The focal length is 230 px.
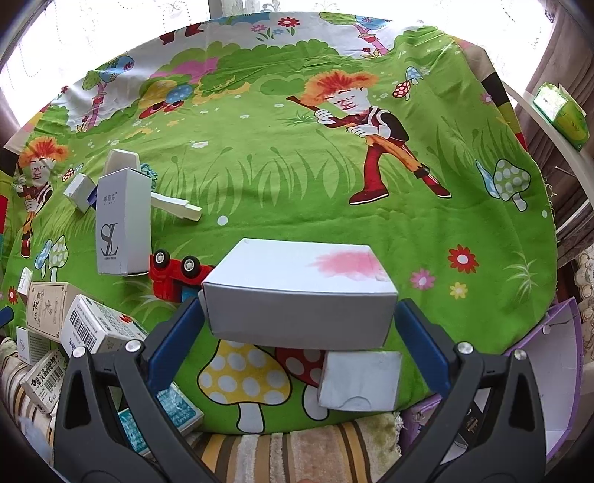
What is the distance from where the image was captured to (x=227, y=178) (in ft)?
0.696

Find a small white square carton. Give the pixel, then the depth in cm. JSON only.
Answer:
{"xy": [359, 381], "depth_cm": 9.1}

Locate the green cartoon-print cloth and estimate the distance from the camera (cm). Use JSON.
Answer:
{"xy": [260, 178], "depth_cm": 21.3}

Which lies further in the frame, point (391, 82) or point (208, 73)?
point (208, 73)

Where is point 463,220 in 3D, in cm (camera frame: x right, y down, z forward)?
(16.3, -1.1, 18.7)

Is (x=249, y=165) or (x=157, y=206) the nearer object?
(x=157, y=206)

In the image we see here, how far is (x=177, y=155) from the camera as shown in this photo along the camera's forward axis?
238 millimetres

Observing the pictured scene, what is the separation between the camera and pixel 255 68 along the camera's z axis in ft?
1.051

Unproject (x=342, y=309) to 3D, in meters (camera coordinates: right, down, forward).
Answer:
(0.017, 0.033, 0.092)

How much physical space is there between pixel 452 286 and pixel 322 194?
0.139 m

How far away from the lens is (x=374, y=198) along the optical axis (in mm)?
199

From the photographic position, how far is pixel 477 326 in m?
0.132

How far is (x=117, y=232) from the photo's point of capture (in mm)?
132

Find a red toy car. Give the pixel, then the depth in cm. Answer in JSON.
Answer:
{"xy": [175, 275], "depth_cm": 13.3}

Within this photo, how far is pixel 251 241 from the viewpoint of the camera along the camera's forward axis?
0.504 ft

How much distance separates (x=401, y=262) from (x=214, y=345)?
15.4 cm

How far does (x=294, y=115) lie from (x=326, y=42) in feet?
0.711

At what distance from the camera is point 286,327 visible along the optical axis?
0.311 feet

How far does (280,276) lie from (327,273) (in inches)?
0.90

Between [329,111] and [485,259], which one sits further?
[329,111]
